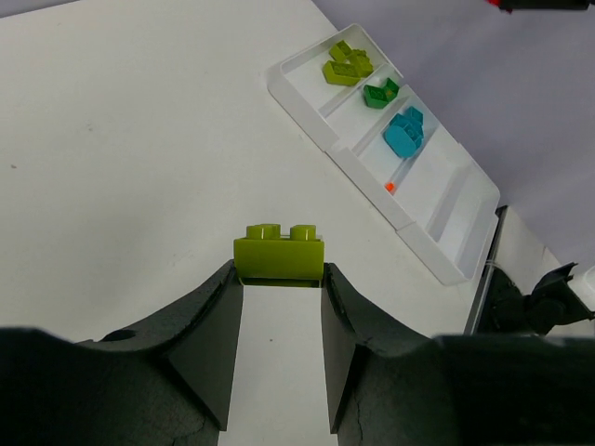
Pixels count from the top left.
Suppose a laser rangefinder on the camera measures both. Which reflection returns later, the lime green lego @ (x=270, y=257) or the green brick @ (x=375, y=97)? the green brick
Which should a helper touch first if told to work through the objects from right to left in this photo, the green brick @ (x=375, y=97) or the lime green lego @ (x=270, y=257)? the green brick
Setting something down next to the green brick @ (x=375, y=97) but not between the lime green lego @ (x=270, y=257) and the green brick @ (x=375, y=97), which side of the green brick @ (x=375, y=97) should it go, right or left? right
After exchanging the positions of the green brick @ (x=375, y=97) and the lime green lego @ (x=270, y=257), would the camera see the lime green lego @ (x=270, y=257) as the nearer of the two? no
